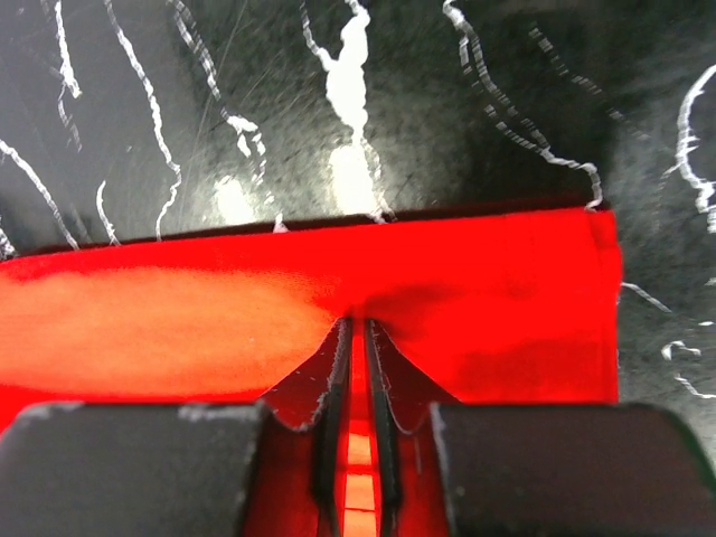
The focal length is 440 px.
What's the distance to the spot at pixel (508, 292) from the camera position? 12.5 cm
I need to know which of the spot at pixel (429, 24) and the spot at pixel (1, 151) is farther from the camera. the spot at pixel (1, 151)
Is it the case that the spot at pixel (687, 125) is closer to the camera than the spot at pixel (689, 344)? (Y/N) Y
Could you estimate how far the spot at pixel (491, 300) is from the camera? 12.7 cm
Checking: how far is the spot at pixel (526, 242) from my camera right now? 11.8 cm
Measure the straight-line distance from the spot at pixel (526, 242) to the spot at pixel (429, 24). 6.1 cm
